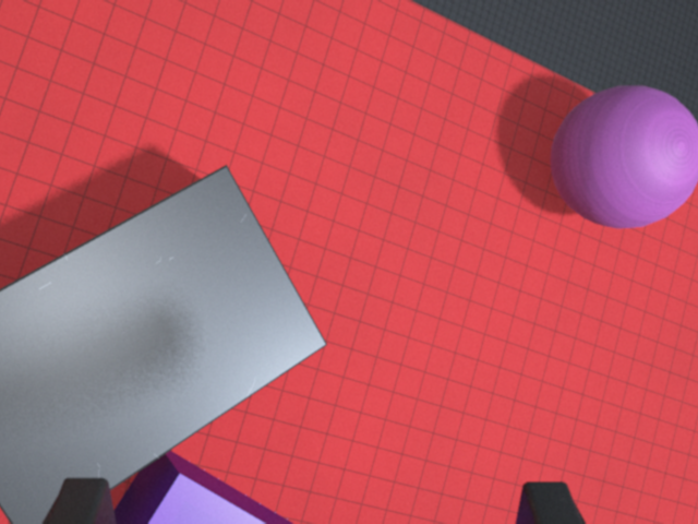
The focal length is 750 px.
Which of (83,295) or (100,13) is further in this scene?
(100,13)

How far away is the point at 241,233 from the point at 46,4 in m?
0.104

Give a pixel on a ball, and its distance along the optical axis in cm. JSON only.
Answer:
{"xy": [627, 156], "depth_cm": 28.0}

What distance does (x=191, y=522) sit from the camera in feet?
0.858

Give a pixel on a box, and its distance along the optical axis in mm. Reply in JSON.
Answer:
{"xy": [115, 347], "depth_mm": 218}

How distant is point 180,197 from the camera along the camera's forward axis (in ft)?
0.743

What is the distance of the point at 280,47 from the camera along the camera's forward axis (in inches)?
11.04

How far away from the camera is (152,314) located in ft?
0.730

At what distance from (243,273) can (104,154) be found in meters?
0.069

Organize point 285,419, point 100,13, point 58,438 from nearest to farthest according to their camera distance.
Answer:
point 58,438, point 100,13, point 285,419

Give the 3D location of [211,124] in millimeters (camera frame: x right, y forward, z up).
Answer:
(-50, 270, 50)

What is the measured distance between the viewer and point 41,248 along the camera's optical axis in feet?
0.809

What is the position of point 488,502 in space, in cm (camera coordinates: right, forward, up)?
(5.7, 31.2, -9.9)

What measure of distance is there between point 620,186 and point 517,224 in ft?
0.160

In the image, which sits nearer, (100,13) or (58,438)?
(58,438)

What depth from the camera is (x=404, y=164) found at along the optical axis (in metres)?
0.300

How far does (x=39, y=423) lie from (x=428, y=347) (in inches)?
5.98

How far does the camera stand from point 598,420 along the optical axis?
33.5 centimetres

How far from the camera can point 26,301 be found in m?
0.209
